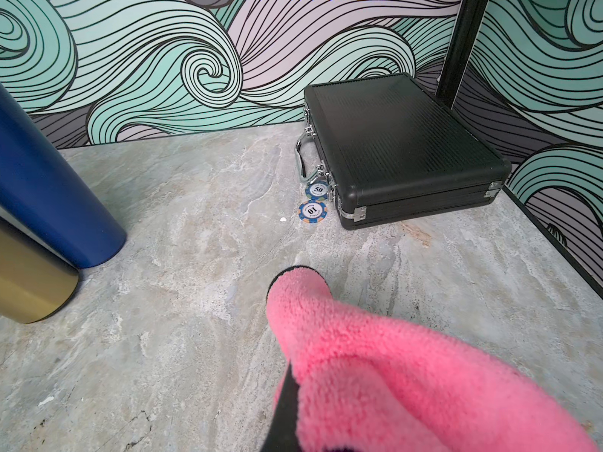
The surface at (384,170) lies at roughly 30.2 centimeters from the camera.
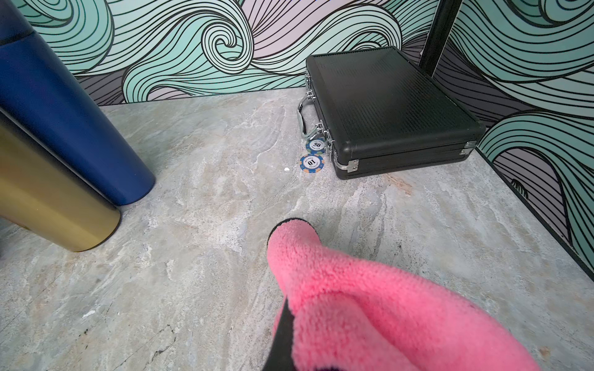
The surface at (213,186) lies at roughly 32.2 centimeters from the camera.
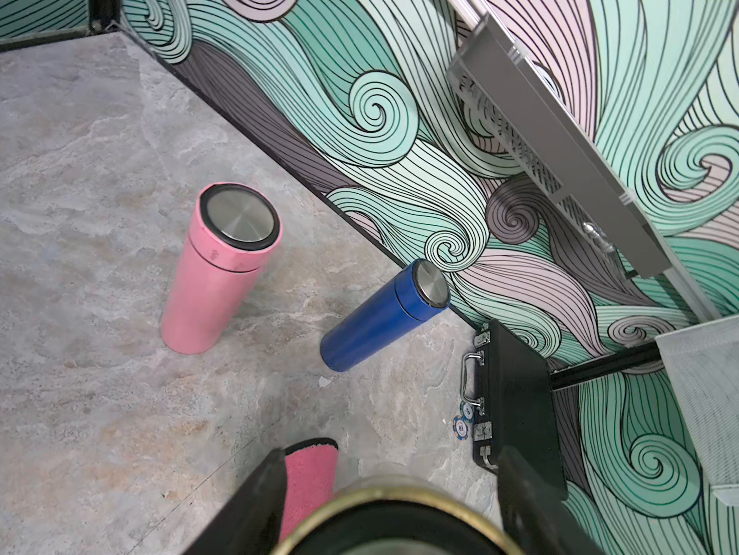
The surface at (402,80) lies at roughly 51.8 centimeters from the camera.
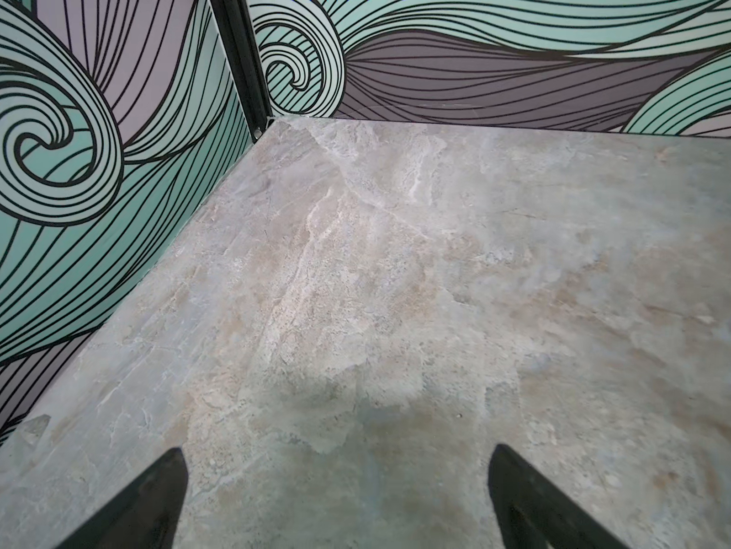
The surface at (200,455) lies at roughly 16.5 centimeters from the camera.
